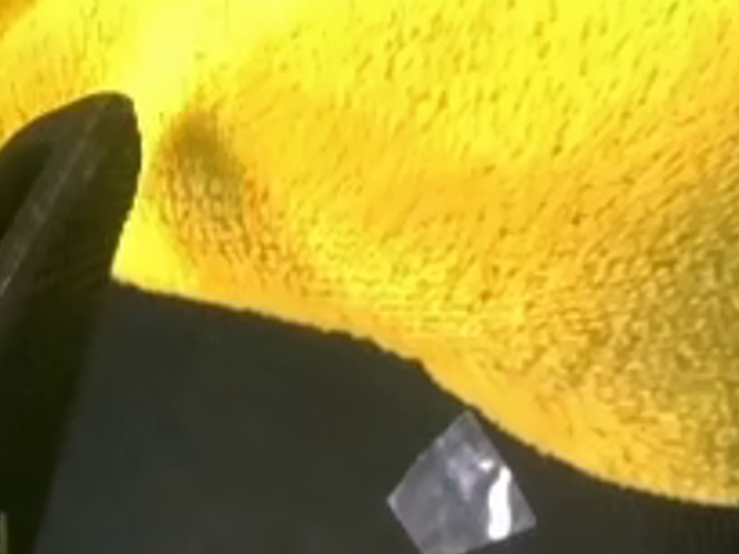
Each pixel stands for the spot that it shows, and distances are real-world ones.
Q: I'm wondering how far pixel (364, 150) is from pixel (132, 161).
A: Approx. 2.5 cm.
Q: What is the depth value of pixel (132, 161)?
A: Approx. 12.6 cm.
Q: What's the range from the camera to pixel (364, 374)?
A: Approx. 20.3 cm.
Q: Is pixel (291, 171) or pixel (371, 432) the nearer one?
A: Pixel (291, 171).
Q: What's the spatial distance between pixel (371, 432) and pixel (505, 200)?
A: Approx. 9.3 cm.
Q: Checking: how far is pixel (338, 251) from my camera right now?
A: Approx. 13.2 cm.
